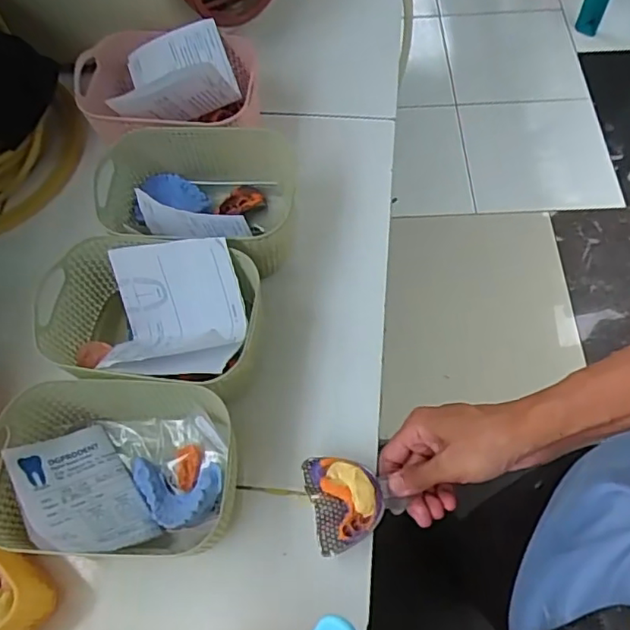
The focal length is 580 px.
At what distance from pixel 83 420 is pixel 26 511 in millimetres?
92

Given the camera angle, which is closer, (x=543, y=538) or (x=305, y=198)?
(x=543, y=538)

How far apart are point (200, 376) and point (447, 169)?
171.5 centimetres

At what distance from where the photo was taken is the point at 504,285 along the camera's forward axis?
1624 millimetres

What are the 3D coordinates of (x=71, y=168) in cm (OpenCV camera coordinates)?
(-26.3, -15.9, 62.6)

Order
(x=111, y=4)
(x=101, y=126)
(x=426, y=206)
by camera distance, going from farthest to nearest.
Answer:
1. (x=426, y=206)
2. (x=111, y=4)
3. (x=101, y=126)

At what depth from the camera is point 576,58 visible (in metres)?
1.812

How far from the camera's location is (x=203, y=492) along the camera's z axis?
0.435 meters

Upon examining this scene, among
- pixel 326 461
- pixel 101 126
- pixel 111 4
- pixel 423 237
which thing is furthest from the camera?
pixel 423 237

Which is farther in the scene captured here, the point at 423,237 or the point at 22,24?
the point at 423,237

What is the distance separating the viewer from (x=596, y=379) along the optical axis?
0.396 metres

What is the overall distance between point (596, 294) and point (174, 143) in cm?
125.7

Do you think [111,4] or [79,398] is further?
[111,4]

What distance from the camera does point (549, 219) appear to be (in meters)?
1.572

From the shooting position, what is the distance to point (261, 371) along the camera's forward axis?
1.726 feet

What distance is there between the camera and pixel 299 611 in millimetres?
431

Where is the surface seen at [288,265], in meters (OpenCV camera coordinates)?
(-0.025, -0.048, 0.554)

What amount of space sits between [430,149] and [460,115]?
14.7cm

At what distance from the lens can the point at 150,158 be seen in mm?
558

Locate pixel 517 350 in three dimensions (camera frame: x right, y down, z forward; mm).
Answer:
(579, 101, 1657)

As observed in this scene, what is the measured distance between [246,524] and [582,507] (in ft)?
0.818

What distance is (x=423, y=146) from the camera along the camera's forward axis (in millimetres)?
1865

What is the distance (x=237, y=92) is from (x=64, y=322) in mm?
274
